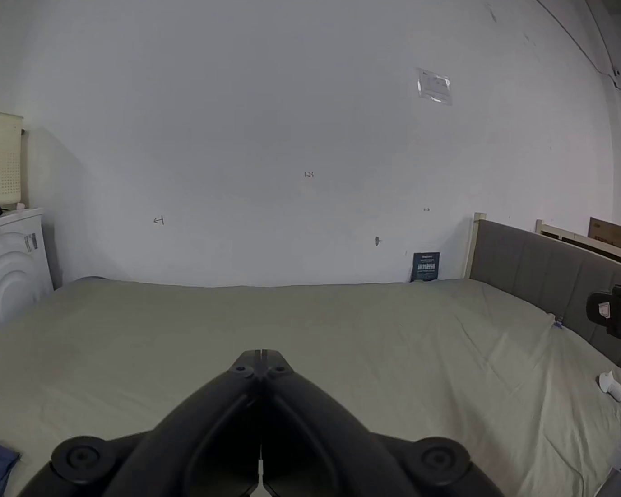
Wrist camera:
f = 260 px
From where this photo was taken, how far away is the spot at (108, 109), in inches? Use a full sentence.
Looking through the camera, the spot at (108, 109) is about 30.5 in away.
From where this photo was taken, how far away is the spot at (115, 349), in inches? Use a full sentence.
Looking through the camera, the spot at (115, 349) is about 19.3 in away.
From where this photo was taken, how far away is the spot at (275, 234), in inches? Use a full sentence.
Looking through the camera, the spot at (275, 234) is about 42.1 in away.
From where this photo was taken, how far away is the spot at (236, 162), in inches? Use a full sentence.
Looking through the camera, the spot at (236, 162) is about 38.1 in away.
From where this photo was taken, how far away is the spot at (441, 304), in inches? Use a full sentence.
Looking through the camera, the spot at (441, 304) is about 36.6 in away.
From where this photo was taken, how far away is the spot at (162, 83), in inches? Use a full sentence.
Looking through the camera, the spot at (162, 83) is about 31.9 in away.
Using depth, how far is the spot at (108, 109) from the spot at (441, 304), in inches? Use a full sentence.
Taking depth into account, the spot at (108, 109) and the spot at (441, 304) are 64.1 in apart.
does the spot at (147, 122) exceed 22 in in distance from the camera
Yes.
